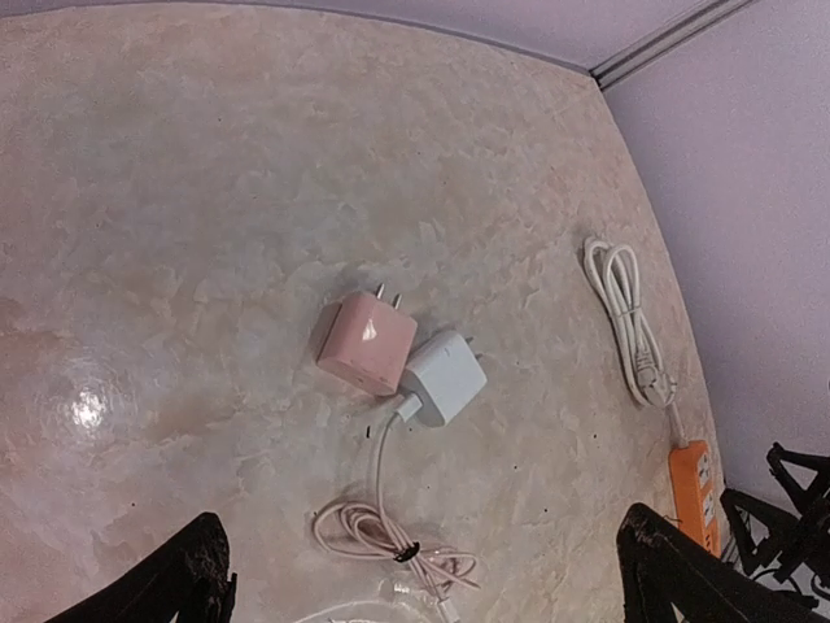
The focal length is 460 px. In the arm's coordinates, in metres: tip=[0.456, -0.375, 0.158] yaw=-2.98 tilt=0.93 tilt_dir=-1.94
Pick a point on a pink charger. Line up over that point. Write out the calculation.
Pink charger: at (370, 338)
Spot straight below the gripper: (259, 491)
Offset right in the picture ≈ 0.048 m
Offset up in the picture ≈ 0.080 m
Picture right, in the arm's axes = (cos(yaw), sin(yaw)) = (cos(-2.98), sin(-2.98)) = (-0.987, -0.161)
Picture up, in the arm's axes = (-sin(yaw), cos(yaw)) = (0.161, -0.987)
Move = offset right × picture right + offset up × picture up = 0.048 × (-0.987, -0.161) + 0.080 × (0.161, -0.987) = (-0.034, -0.087) m
New position = tip + move = (0.456, -0.375) + (-0.034, -0.087) = (0.422, -0.462) m
Length of the move = √((-0.034)² + (-0.087)²) = 0.093 m
Lined up to begin with (within 0.02 m)? 0.093 ≥ 0.02, so no
